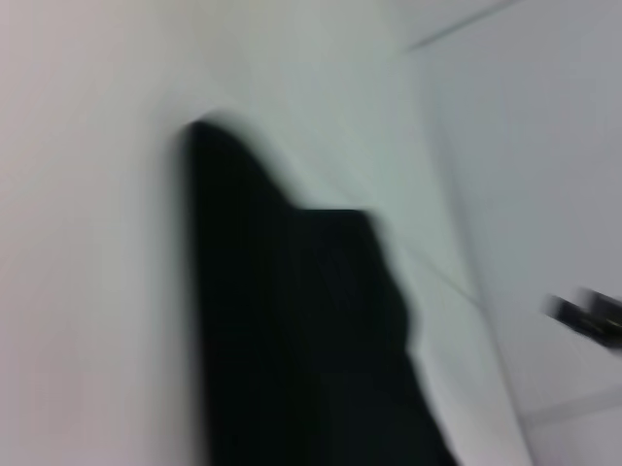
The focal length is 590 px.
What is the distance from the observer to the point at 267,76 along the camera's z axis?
1.409 feet

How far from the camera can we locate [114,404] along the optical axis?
8.60 inches

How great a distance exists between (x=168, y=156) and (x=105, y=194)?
56 millimetres

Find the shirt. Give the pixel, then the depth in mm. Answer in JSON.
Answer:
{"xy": [301, 319], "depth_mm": 365}

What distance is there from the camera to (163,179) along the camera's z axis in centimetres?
28.9

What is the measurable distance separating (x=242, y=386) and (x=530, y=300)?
2.487ft

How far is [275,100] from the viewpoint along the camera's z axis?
0.430 metres

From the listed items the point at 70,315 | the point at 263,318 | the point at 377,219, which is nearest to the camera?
the point at 70,315

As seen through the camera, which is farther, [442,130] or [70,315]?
[442,130]

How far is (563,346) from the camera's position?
89.8cm

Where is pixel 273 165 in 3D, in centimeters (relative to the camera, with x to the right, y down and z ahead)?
(-2.1, -4.8, 39.9)

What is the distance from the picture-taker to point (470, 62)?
112.5 centimetres

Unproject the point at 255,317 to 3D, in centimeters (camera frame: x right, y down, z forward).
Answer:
(-2.7, 4.4, 32.1)

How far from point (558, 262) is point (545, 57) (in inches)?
14.61

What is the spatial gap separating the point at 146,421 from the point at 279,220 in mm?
178

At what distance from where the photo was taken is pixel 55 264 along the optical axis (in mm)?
216

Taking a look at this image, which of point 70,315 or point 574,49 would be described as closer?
point 70,315

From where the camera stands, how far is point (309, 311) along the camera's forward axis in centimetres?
37.8
